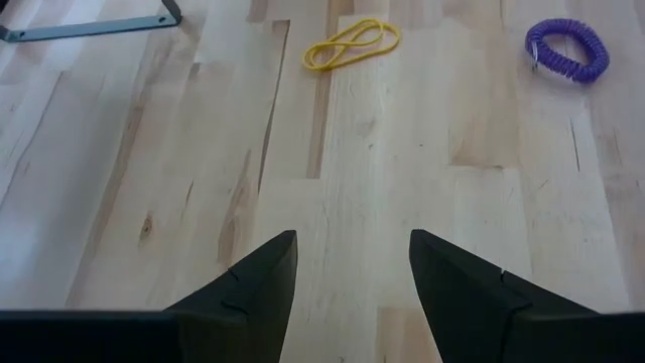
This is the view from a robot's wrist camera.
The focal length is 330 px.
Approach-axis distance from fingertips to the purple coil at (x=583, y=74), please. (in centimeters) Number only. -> 12.9
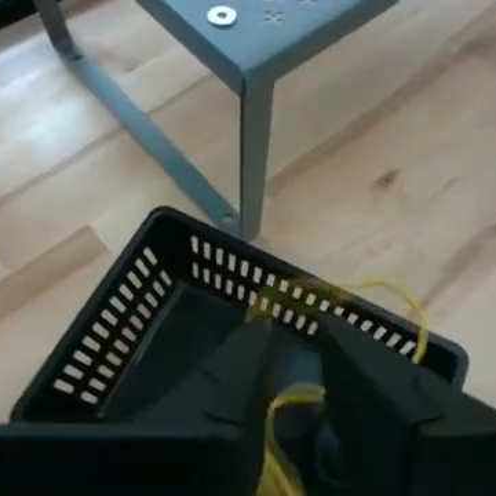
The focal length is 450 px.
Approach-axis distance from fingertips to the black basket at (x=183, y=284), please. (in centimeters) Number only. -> 12.8
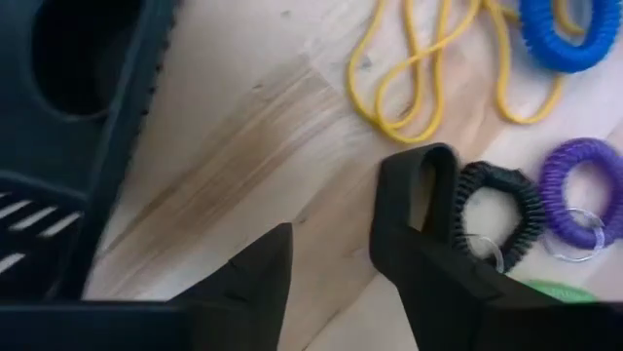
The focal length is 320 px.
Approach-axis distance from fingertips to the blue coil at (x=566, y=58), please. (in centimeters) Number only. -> 3.6
